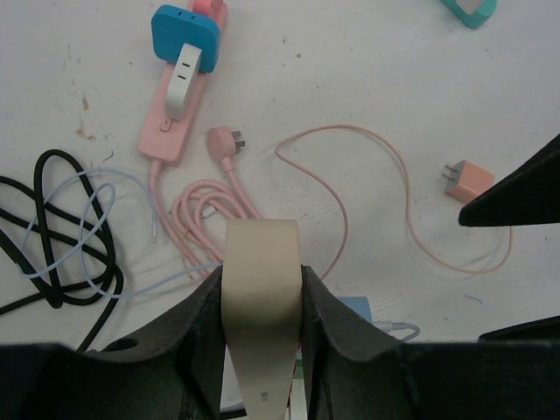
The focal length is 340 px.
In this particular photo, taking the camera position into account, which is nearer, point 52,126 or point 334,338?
point 334,338

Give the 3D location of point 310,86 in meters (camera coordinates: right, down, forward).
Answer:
(0.030, -0.157, 0.421)

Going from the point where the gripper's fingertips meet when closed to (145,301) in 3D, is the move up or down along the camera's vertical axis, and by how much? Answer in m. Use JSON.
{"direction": "down", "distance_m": 0.066}

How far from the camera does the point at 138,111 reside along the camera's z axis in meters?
0.381

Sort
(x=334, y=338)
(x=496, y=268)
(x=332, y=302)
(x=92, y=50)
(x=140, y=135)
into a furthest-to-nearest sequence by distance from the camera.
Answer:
(x=496, y=268)
(x=92, y=50)
(x=140, y=135)
(x=332, y=302)
(x=334, y=338)

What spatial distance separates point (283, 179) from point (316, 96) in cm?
11.6

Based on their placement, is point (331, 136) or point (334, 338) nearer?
point (334, 338)

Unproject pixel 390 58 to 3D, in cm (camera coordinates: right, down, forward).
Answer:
(13.9, -20.4, 44.8)

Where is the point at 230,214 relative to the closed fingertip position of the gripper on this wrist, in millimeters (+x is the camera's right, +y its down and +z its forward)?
(-51, -22, 218)

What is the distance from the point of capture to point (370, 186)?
0.411 metres

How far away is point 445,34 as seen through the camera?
1.540 ft

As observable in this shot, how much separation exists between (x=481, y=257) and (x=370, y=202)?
0.157 metres

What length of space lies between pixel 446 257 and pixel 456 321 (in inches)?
2.96

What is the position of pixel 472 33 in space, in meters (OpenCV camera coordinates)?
(0.265, -0.254, 0.477)

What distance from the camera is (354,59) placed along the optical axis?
43.8 centimetres

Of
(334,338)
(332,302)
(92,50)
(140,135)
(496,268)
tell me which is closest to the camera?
(334,338)

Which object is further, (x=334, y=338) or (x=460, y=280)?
(x=460, y=280)

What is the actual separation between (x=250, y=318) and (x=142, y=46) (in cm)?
39.3

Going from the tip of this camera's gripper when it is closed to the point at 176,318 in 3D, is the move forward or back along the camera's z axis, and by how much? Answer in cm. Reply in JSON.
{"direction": "back", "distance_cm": 6.0}

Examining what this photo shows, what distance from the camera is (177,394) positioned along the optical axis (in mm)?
56

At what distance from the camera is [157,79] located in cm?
39.1

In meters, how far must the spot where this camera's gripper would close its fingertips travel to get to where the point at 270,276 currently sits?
0.029

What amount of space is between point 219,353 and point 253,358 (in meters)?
0.052

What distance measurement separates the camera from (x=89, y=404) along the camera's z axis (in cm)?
3.7

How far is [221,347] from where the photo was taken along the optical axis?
9.7 cm

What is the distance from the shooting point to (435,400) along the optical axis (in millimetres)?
31

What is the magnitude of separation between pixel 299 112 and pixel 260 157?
76 mm
